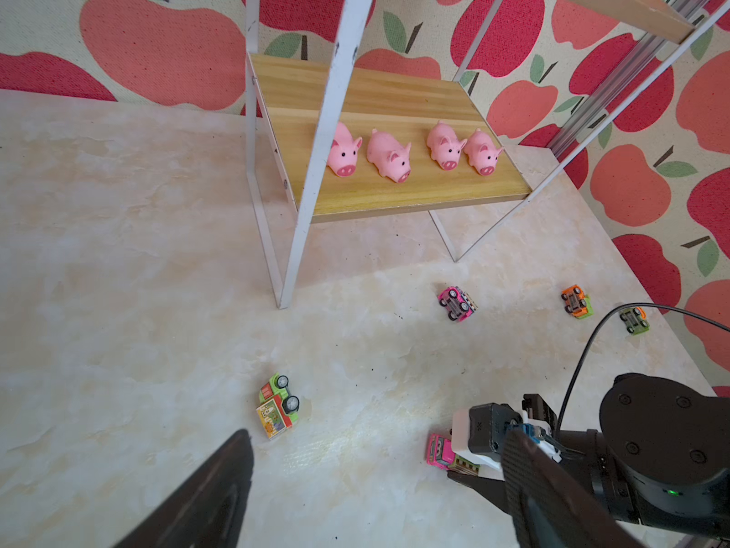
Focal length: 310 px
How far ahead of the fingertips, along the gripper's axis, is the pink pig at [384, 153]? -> Approx. 23.3 cm
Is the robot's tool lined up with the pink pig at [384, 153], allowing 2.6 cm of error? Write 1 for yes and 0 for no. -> 0
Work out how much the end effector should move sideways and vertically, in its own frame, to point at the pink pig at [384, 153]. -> 0.4 cm right, then 4.9 cm up
